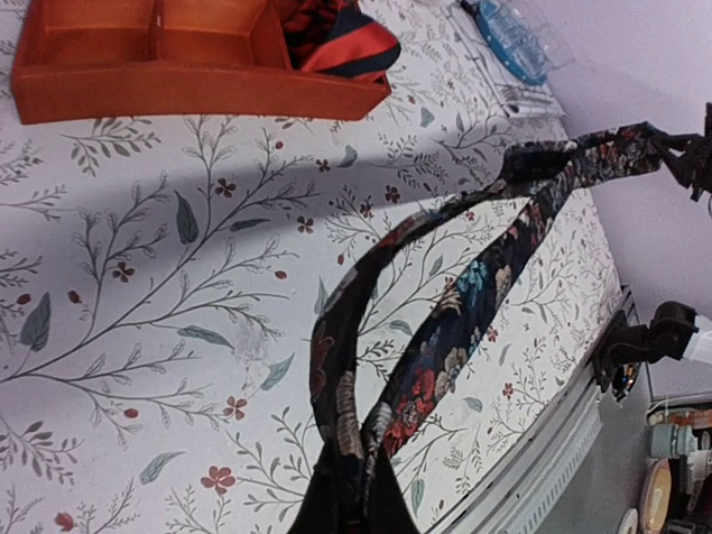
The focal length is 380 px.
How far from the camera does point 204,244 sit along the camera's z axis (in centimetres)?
22.4

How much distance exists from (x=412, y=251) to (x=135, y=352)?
22.6 cm

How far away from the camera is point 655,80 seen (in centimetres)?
51.7

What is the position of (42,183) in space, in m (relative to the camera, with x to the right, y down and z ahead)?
(-0.186, -0.049, 0.170)

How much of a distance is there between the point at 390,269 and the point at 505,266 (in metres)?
0.156

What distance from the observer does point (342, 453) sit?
8.1cm

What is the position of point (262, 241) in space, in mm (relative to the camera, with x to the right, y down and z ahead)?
(-61, -17, 247)

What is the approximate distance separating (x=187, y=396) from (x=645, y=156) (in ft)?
1.779

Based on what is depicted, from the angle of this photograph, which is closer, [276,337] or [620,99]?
[276,337]

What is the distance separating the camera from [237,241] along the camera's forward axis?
9.31 inches

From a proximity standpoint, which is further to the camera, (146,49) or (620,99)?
(620,99)

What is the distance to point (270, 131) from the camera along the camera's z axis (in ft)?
0.884

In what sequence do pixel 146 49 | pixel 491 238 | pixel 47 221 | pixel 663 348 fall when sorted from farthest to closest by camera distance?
pixel 663 348
pixel 491 238
pixel 146 49
pixel 47 221

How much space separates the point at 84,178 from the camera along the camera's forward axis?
18.7 centimetres

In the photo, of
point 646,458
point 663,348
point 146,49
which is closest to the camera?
point 146,49

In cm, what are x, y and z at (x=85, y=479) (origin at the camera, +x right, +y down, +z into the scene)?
(-14.6, 11.6, 15.0)

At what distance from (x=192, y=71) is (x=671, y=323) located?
0.643 m

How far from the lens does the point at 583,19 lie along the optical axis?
57.9 centimetres

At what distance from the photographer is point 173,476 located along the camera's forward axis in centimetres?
17.8

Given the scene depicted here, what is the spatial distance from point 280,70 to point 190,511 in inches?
11.03

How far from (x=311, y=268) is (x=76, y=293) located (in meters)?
0.154

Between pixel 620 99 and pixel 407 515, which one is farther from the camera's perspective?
pixel 620 99

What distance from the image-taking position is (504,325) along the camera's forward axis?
37.2cm
